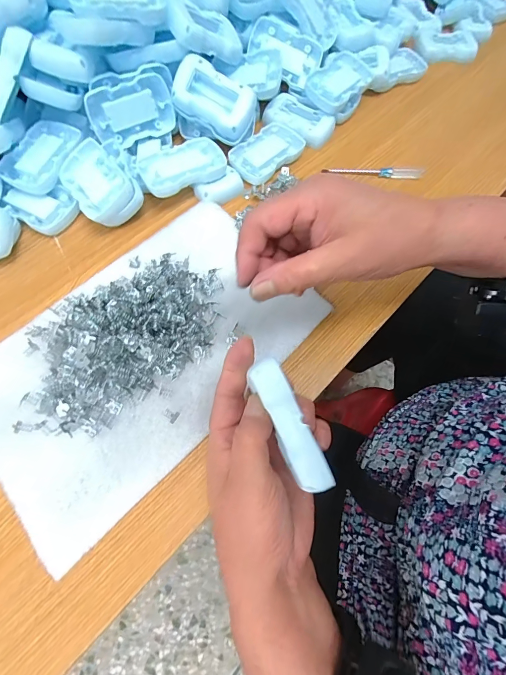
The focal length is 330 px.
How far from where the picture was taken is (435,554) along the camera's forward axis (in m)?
0.21

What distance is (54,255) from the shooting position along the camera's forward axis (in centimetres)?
34.6

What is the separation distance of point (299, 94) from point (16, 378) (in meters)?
0.46

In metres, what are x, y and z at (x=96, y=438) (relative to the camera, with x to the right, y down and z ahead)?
(-0.126, 0.082, 0.269)

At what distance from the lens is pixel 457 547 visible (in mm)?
197

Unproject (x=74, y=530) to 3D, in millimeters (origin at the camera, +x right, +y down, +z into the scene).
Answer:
(-132, 144, 246)

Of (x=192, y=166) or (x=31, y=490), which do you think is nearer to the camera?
(x=31, y=490)

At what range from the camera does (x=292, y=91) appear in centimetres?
43.1

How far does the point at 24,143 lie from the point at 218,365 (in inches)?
12.49

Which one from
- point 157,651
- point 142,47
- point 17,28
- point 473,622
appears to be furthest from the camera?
point 157,651

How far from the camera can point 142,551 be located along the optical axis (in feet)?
0.81

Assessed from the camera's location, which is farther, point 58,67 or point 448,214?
point 58,67

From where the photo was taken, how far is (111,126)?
367 millimetres

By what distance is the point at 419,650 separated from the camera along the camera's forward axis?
0.759ft

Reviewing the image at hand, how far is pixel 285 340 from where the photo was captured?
306 millimetres

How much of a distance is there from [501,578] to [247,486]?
0.14 meters

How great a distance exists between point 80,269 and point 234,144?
226 mm

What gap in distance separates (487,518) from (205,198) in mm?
368

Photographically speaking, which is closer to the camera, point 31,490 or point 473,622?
point 473,622

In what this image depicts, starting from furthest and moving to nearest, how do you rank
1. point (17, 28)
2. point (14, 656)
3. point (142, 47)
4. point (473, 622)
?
point (142, 47)
point (17, 28)
point (14, 656)
point (473, 622)

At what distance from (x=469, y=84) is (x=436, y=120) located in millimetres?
102

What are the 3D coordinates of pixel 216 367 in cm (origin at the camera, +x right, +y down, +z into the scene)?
(-3.3, 2.7, 29.6)

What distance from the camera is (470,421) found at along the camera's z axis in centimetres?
28.0
